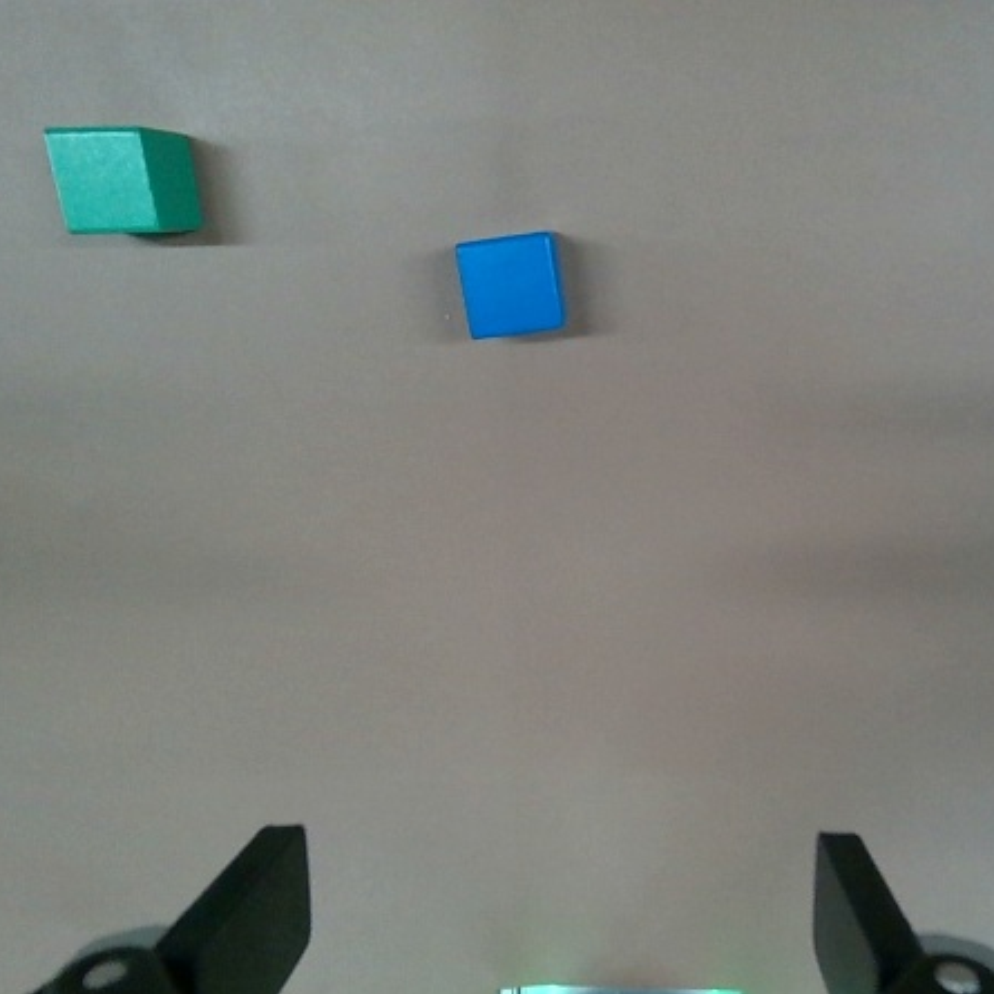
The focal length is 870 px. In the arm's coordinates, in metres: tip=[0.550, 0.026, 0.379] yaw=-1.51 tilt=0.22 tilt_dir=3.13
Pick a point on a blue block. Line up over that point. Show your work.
Blue block: pixel (512, 282)
Spot straight below the gripper: (613, 429)
Gap right in the image ≈ -0.050 m
Gap up in the image ≈ 0.089 m
Image right, in the arm's axes = (cos(yaw), sin(yaw)) = (cos(-1.51), sin(-1.51)) = (0.061, -0.998)
Image up, in the arm's axes = (-sin(yaw), cos(yaw)) = (0.998, 0.061)
Move = gap right * image right + gap up * image up = -0.050 * (0.061, -0.998) + 0.089 * (0.998, 0.061) = (0.086, 0.055) m
Target = tip + move = (0.550, 0.026) + (0.086, 0.055) = (0.636, 0.081) m
Length of the move = sqrt(0.086^2 + 0.055^2) = 0.102 m
Lined up before the move (within 0.02 m)? 0.102 >= 0.02, so no
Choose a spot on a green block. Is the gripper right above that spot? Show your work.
Green block: pixel (123, 177)
Spot straight below the gripper: (613, 429)
Gap right in the image ≈ -0.242 m
Gap up in the image ≈ 0.144 m
Image right, in the arm's axes = (cos(yaw), sin(yaw)) = (cos(-1.51), sin(-1.51)) = (0.061, -0.998)
Image up, in the arm's axes = (-sin(yaw), cos(yaw)) = (0.998, 0.061)
Move = gap right * image right + gap up * image up = -0.242 * (0.061, -0.998) + 0.144 * (0.998, 0.061) = (0.129, 0.250) m
Target = tip + move = (0.550, 0.026) + (0.129, 0.250) = (0.679, 0.276) m
Length of the move = sqrt(0.129^2 + 0.250^2) = 0.281 m
Lined up (within 0.02 m)? 0.281 >= 0.02, so no
